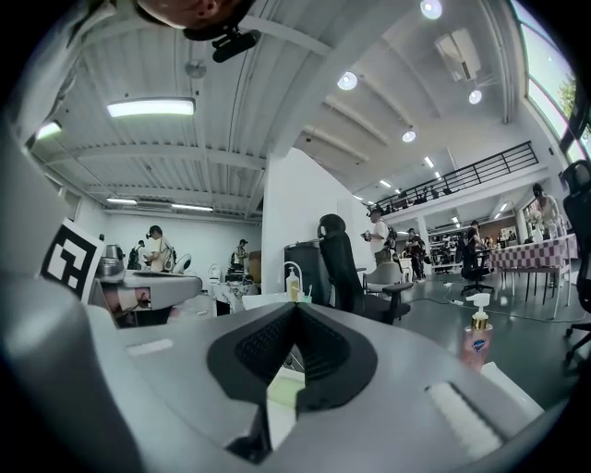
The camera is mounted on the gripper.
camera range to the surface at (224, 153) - 1.94 m.
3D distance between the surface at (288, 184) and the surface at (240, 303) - 1.70 m.
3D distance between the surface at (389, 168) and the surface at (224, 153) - 6.71 m.
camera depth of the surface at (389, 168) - 5.47 m.
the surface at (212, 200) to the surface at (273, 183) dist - 2.53 m.
